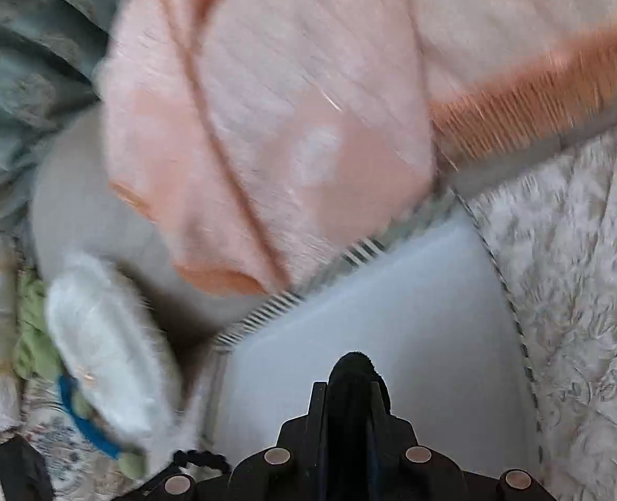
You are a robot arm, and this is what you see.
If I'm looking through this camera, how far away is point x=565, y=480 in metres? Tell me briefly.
Approximately 0.08 meters.
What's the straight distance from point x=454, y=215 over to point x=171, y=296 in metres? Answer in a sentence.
I'd say 0.45 meters.
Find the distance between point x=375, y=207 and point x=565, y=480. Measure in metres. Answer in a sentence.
I get 0.23 meters.
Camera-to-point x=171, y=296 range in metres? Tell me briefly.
Approximately 0.51 meters.
